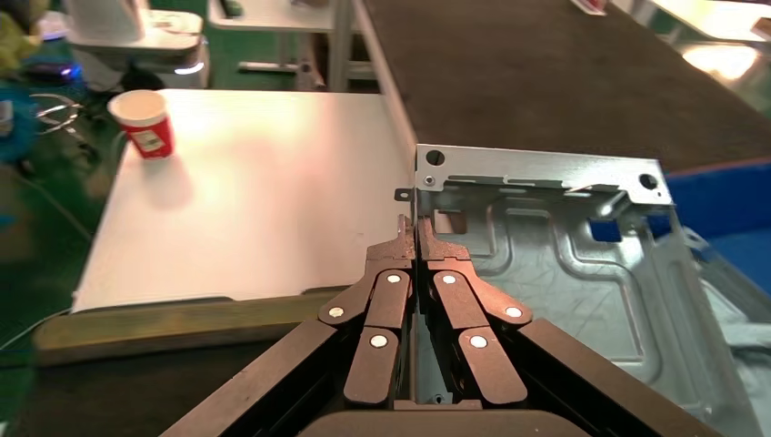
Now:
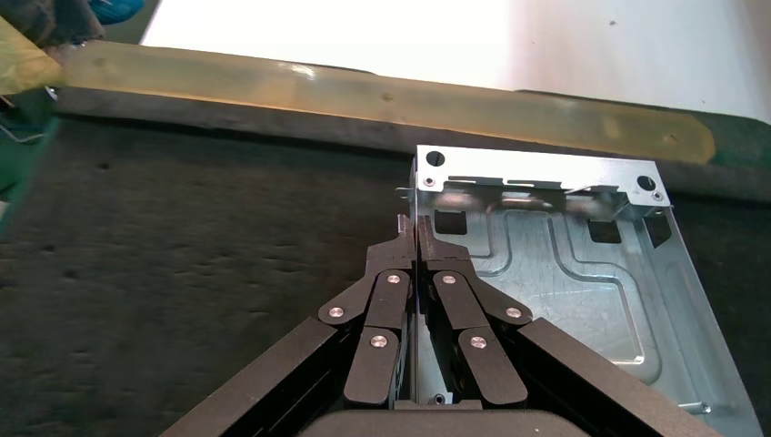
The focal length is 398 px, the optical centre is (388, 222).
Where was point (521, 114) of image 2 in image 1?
[309, 304]
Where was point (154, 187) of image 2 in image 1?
[116, 388]
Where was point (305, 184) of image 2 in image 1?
[202, 366]
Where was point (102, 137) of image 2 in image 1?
[78, 367]
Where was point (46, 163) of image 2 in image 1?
[43, 391]
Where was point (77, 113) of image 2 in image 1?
[62, 357]
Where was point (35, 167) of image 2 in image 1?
[36, 396]
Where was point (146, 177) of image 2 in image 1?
[111, 384]
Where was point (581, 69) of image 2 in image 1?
[348, 263]
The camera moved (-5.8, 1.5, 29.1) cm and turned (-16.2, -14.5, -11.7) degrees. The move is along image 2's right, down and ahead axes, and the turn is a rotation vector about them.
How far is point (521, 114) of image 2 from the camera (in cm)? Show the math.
Match in image 1: (309, 304)
Lens distortion: small
Corrected for the turn = (309, 304) rotated by (16.2, 14.5, 11.7) degrees = (408, 183)
Disparity in x = 408 - 521 = -113 px
Pixels from centre = 408 - 388 = 20 px
Depth = (focal length * move right - pixels from centre * move ahead) / disparity = (398 * (-5.8) - 20 * 29.1) / (-113) = (-2308.4 - 582) / (-113) = -2890.4 / (-113) = 25.6 cm
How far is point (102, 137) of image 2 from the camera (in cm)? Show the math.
Match in image 1: (78, 367)
Lens distortion: small
Corrected for the turn = (78, 367) rotated by (16.2, 14.5, 11.7) degrees = (215, 193)
Disparity in x = 215 - 102 = 113 px
Pixels from centre = 215 - 388 = -173 px
Depth = (focal length * move right - pixels from centre * move ahead) / disparity = (398 * (-5.8) - (-173) * 29.1) / 113 = (-2308.4 - (-5034.3)) / 113 = 2725.9 / 113 = 24.1 cm
